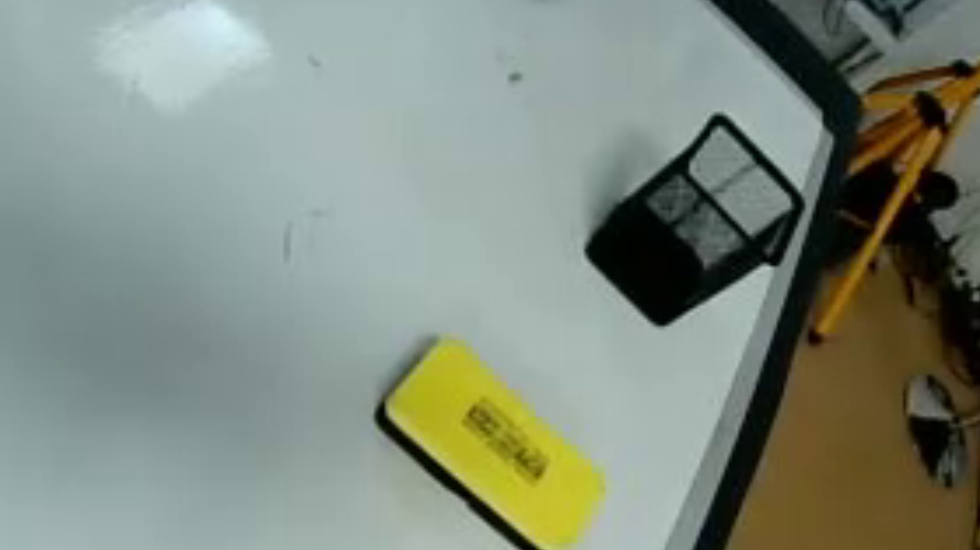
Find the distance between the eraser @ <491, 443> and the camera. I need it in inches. ~13.2 in.
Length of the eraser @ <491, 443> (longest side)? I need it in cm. ~11.3 cm.
